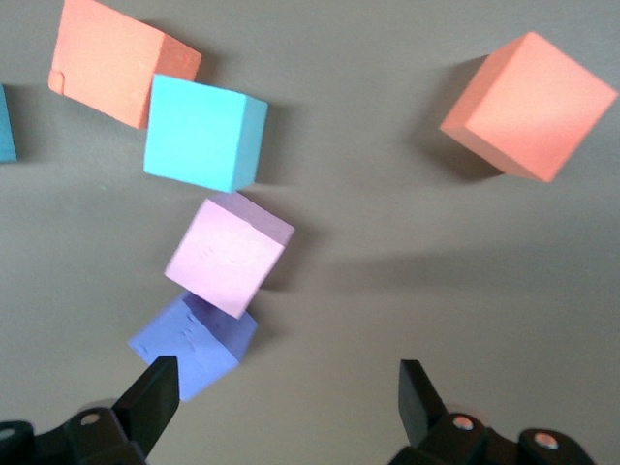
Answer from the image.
Estimate how far from the lens the surface at <136, 253> is. Measure in cm.
32.1 centimetres.

How far away does the surface at <595, 434> sit from the point where this was shot? Measure in cm.
33.0 centimetres.

Tell me how far into the scene the purple block @ <194, 344> sits, measured from the camera. Measure in cm.
27.2 centimetres.

What is the distance between the camera and the surface at <580, 27>? Measure in cm.
25.6 centimetres.

Distance from the purple block @ <194, 344> to the surface at <595, 434>? Measure in cm.
35.4 centimetres.

Say whether the surface at <329, 295> is located less than 50 centimetres from the camera that shot this. (yes/no)
Yes.

Compute the depth of the surface at <372, 29> in camera coordinates. Measure in cm.
26.4 centimetres.

